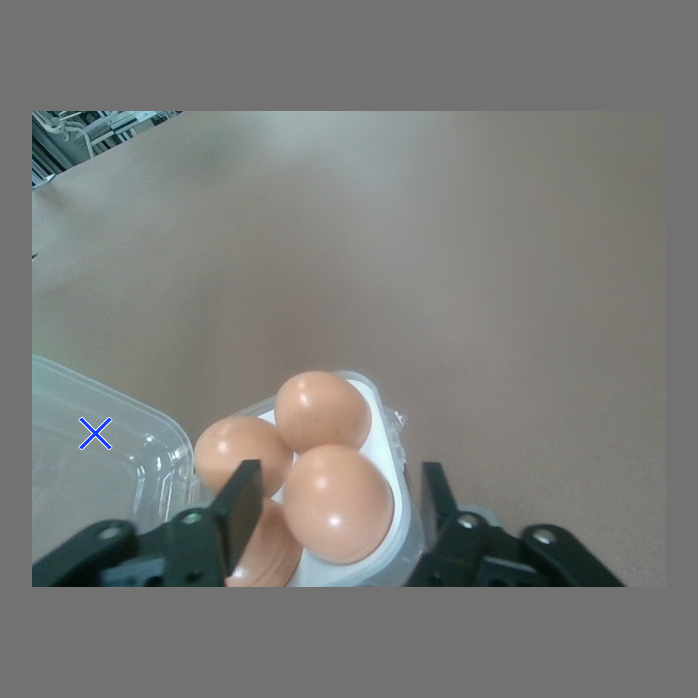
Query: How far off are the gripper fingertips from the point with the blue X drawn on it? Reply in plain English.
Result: Distance from the claw tips to the point with the blue X drawn on it is estimated at 0.130 m.
